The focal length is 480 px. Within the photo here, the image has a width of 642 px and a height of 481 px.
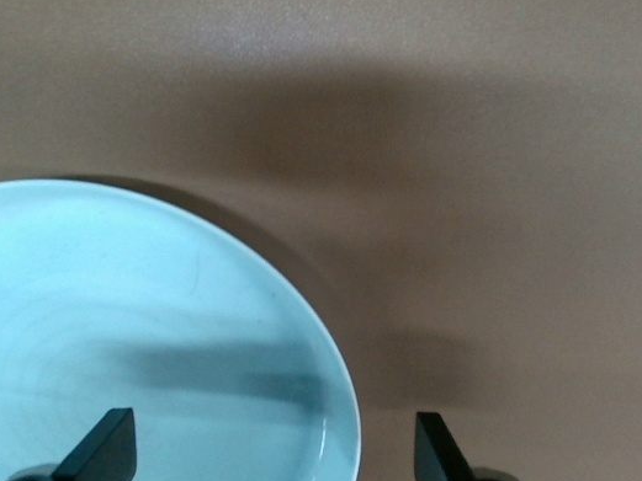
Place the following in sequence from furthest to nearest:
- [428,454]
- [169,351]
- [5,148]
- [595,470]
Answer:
1. [595,470]
2. [169,351]
3. [5,148]
4. [428,454]

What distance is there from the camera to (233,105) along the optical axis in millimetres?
146

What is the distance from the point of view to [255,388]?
0.17 metres

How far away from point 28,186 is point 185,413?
3.85 inches

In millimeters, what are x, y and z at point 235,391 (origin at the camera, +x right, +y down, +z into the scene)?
(-32, 56, 175)

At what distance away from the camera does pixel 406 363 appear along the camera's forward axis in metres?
0.17

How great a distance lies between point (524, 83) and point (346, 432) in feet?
0.43

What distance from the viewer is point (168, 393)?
17.6 centimetres

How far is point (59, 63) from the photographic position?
0.463 feet

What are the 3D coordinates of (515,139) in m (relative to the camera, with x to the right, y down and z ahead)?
(0.060, -0.031, 0.149)

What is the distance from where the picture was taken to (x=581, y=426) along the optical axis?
7.27 inches

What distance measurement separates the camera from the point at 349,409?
6.62 inches

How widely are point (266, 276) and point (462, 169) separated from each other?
0.07m

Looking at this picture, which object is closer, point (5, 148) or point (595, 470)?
point (5, 148)

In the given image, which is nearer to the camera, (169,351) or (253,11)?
(253,11)

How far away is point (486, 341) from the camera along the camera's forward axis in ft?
0.56

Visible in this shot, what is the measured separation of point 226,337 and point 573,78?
139 mm
